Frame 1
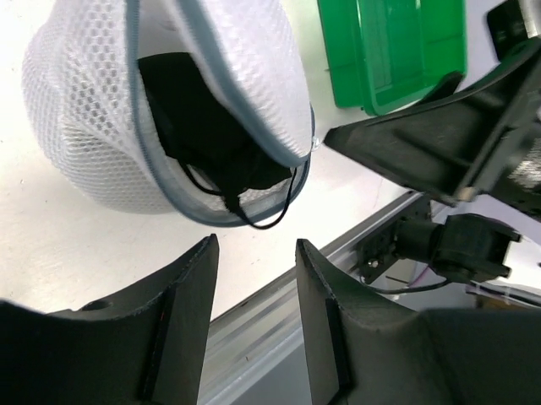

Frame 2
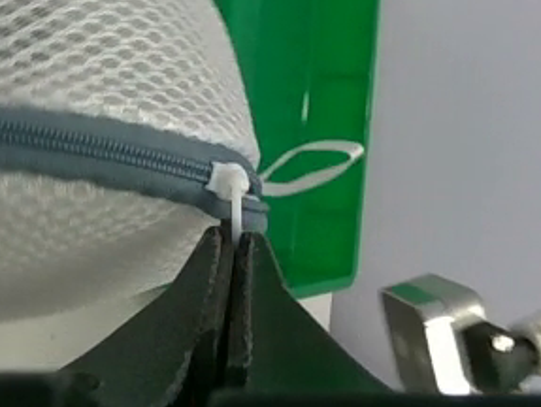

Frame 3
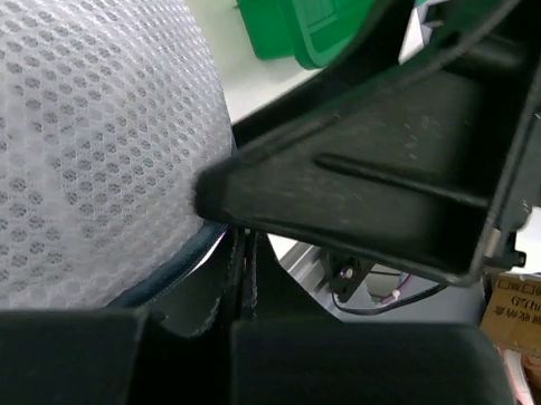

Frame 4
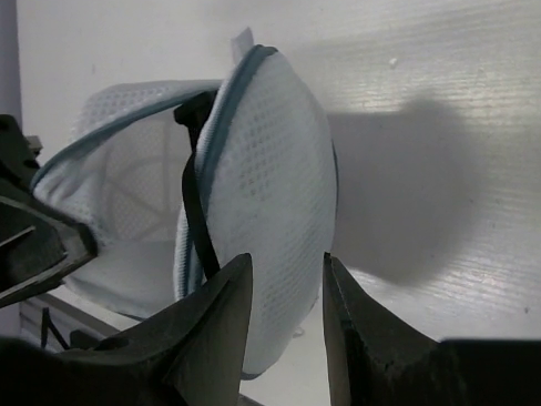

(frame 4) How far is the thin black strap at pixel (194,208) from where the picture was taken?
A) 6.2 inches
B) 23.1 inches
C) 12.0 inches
A)
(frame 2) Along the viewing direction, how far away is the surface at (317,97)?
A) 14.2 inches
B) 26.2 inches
B)
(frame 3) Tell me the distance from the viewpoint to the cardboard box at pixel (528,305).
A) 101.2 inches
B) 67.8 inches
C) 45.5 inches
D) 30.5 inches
D)
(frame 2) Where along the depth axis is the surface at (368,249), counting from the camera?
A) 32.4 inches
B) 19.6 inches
A)
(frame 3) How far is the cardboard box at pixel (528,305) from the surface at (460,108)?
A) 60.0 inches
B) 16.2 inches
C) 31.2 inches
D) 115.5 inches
C)
